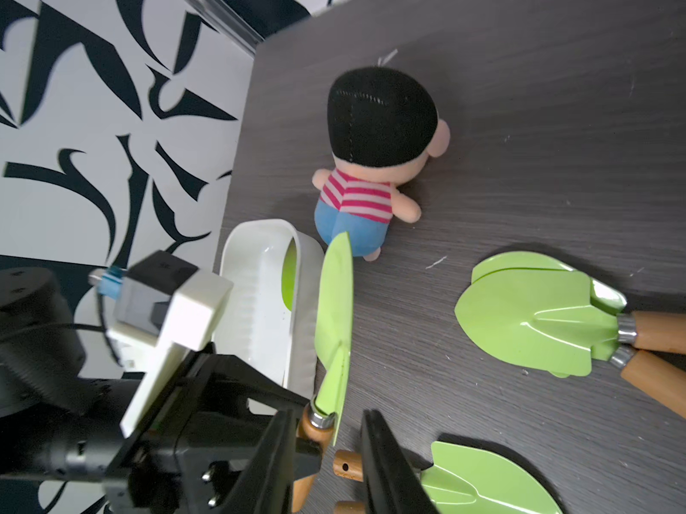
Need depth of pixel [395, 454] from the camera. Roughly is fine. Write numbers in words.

Seven centimetres

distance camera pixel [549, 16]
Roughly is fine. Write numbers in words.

Twenty-seven centimetres

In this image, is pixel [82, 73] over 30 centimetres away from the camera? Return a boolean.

True

